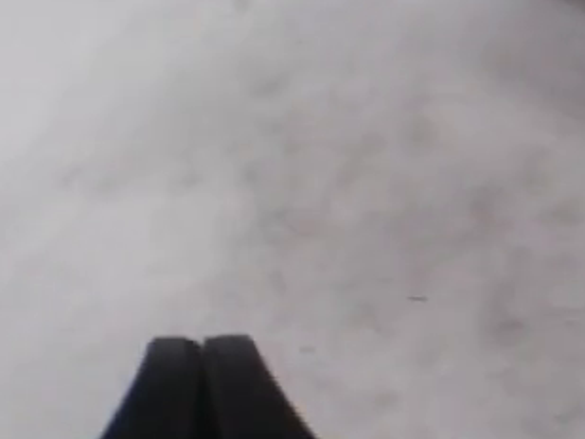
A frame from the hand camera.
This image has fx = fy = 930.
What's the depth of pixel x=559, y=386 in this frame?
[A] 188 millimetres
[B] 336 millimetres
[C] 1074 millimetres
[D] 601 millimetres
B
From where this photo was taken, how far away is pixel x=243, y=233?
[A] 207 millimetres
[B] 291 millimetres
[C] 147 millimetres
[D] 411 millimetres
D
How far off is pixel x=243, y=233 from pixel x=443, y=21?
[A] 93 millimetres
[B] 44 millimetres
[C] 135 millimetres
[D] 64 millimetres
C
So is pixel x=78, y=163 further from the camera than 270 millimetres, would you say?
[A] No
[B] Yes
B
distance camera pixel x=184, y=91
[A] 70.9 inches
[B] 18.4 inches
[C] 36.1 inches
B
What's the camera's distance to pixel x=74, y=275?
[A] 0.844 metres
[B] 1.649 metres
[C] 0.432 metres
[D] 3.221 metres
C
